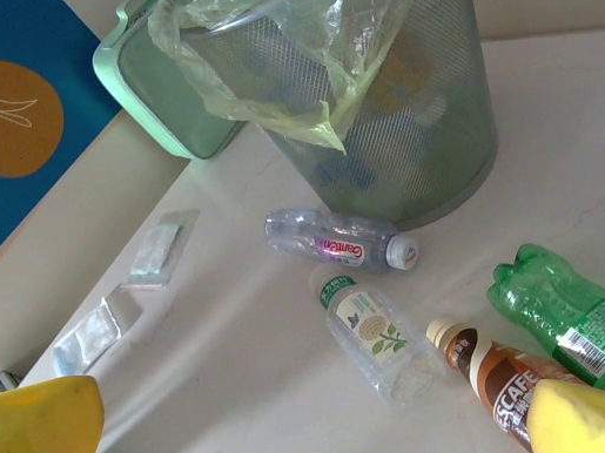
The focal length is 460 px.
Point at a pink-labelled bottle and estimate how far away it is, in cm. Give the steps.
Location: (341, 239)
Edge pixels: (336, 262), (346, 216)
Size in pixels = √((346 − 336)² + (262 − 216)²) = 47 px
Physical size ≈ 4.9 cm
Distance from the camera = focal length × physical size / size in pixels = 460 × 4.9 / 47 = 48.0 cm
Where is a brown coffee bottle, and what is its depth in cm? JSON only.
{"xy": [493, 378], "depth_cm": 31.7}
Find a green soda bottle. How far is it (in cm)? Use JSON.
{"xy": [587, 319], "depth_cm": 30.1}
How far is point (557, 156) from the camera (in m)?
0.457
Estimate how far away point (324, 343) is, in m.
0.460
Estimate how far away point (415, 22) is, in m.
0.324
